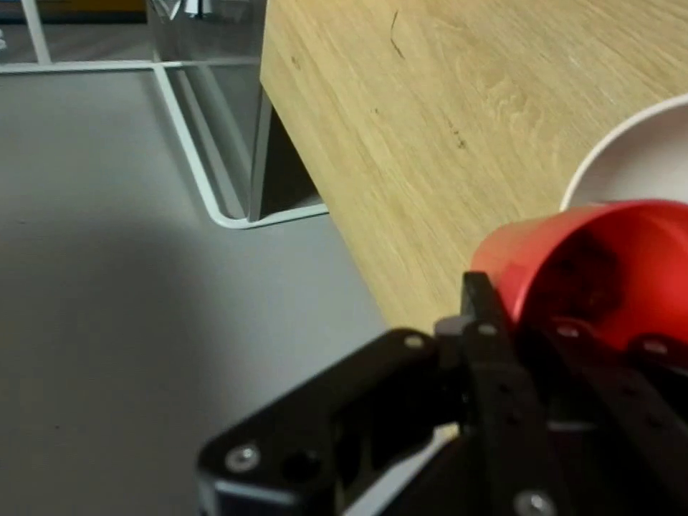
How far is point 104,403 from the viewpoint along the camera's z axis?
0.937 metres

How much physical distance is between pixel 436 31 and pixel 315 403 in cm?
36.3

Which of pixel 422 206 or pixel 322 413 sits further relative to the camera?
pixel 422 206

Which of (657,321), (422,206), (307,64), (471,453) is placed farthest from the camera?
(307,64)

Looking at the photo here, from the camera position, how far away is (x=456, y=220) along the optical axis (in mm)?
428

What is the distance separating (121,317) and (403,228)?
2.312 ft

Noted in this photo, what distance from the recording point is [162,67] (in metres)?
1.413

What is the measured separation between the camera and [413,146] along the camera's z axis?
1.509ft

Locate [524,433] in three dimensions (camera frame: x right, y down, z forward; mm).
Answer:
(29, 28, 82)

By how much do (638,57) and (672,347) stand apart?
204 mm

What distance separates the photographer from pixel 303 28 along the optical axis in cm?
60.0

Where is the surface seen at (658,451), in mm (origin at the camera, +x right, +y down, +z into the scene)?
(48, 29, 76)

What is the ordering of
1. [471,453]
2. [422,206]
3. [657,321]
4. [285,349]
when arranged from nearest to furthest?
[471,453] → [657,321] → [422,206] → [285,349]

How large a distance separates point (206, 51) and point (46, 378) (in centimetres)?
67.6

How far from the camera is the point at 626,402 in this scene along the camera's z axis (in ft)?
0.293

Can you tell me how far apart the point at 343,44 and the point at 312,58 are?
8.3cm

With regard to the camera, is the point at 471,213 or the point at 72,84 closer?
the point at 471,213

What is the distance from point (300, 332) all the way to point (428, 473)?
0.996 m

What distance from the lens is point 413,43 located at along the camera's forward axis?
42.4 centimetres

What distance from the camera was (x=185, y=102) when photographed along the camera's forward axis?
131.6 centimetres

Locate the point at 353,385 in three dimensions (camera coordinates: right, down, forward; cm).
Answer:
(0.2, 2.5, 10.4)

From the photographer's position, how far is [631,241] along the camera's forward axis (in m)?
0.170

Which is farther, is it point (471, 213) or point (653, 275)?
point (471, 213)
